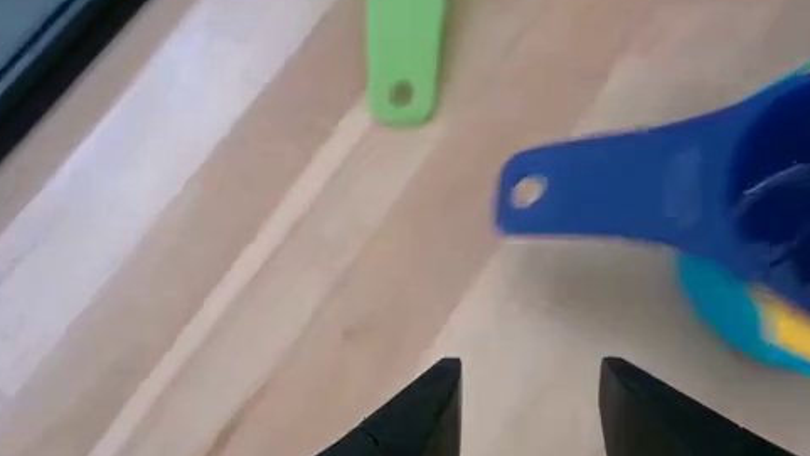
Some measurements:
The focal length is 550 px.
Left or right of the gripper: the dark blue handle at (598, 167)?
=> right
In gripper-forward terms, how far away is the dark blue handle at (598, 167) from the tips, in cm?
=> about 6.4cm
